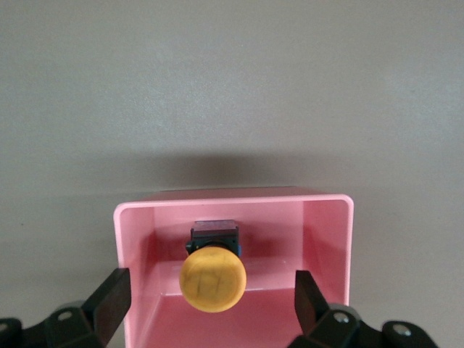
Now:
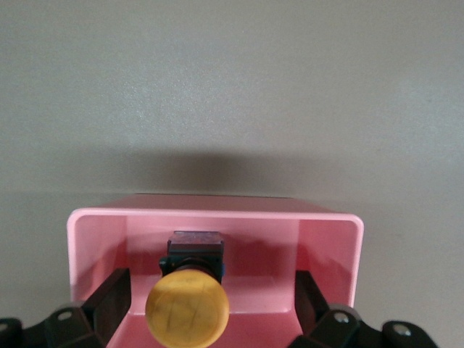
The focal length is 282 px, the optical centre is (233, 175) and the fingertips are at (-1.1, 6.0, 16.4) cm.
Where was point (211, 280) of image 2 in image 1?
[230, 253]
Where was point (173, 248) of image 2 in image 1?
[196, 234]
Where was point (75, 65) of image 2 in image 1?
[103, 86]
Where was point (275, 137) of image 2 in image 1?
[277, 134]
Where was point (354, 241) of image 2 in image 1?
[346, 218]
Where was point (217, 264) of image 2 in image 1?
[234, 244]
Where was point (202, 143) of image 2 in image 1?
[214, 144]
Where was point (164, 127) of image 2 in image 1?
[180, 132]
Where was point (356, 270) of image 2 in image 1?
[350, 245]
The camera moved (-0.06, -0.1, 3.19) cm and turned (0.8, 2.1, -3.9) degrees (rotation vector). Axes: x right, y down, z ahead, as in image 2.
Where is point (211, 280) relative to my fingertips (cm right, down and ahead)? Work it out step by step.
Match in image 1: (230, 253)
Lens distortion: small
With the camera's turn undone = (230, 253) rotated by (-0.8, -2.1, 3.9) degrees = (214, 257)
Shift in y = 257 − 280 = -23 px
Pixels from centre = 257 − 175 = 82 px
Depth = (focal length × move down − pixels from centre × move ahead) / shift = (282 × (-0.1) − 82 × 3.19) / (-23) = (-28.2 − 261.58) / (-23) = -289.78 / (-23) = 12.6 cm
Right of the camera = (x − centre x) × depth / focal length = (211 − 233) × 12.6 / 282 = -1.0 cm
Down from the camera = (y − centre y) × depth / focal length = (280 − 175) × 12.6 / 282 = 4.7 cm
From the fingertips = (right, down, depth) − fingertips = (-1.0, 4.7, 12.6) − (-1.1, 6.0, 16.4) = (0.1, -1.3, -3.8) cm
Would closing now pinch that exact spot? maybe
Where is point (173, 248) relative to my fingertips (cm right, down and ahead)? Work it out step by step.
Match in image 1: (196, 234)
Lens distortion: small
With the camera's turn undone = (196, 234) rotated by (-0.8, -2.1, 3.9) degrees = (181, 235)
Shift in y = 235 − 248 = -13 px
Pixels from centre = 235 − 175 = 60 px
Depth = (focal length × move down − pixels from centre × move ahead) / shift = (282 × (-0.1) − 60 × 3.19) / (-13) = (-28.2 − 191.4) / (-13) = -219.6 / (-13) = 16.9 cm
Right of the camera = (x − centre x) × depth / focal length = (173 − 233) × 16.9 / 282 = -3.6 cm
Down from the camera = (y − centre y) × depth / focal length = (248 − 175) × 16.9 / 282 = 4.4 cm
From the fingertips = (right, down, depth) − fingertips = (-3.6, 4.4, 16.9) − (-1.1, 6.0, 16.4) = (-2.5, -1.6, 0.5) cm
Would closing now pinch that exact spot? maybe
